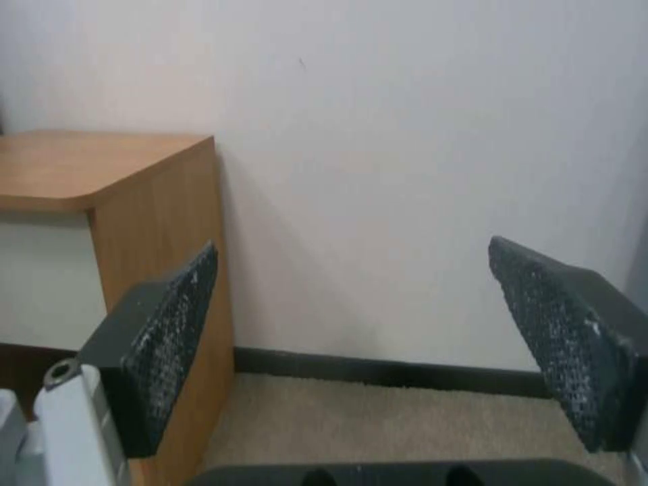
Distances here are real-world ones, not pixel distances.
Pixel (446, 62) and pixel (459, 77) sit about 32 mm from each other.
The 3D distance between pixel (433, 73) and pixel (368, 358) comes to 494 mm.
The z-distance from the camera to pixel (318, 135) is 656 mm.
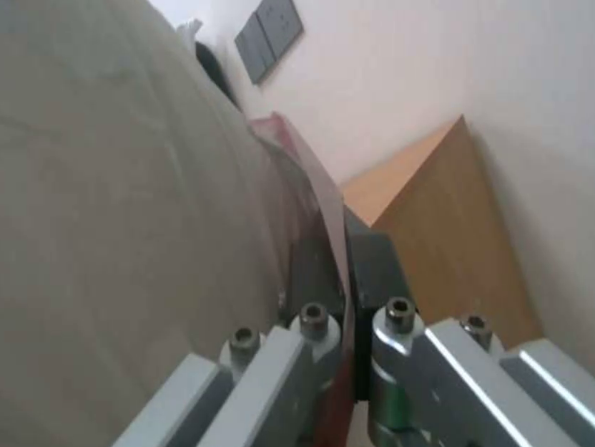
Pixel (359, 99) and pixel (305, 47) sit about 157 mm from each other.
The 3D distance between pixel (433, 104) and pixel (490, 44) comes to 112 mm.
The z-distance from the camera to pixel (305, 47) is 763 mm.
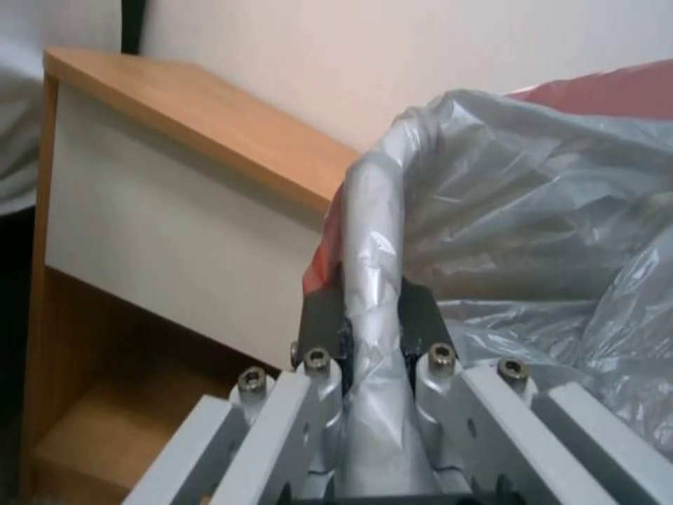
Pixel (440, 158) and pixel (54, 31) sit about 488 mm from each other.
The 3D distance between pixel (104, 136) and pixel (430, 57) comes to 530 mm.
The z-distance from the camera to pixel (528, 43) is 618 mm.
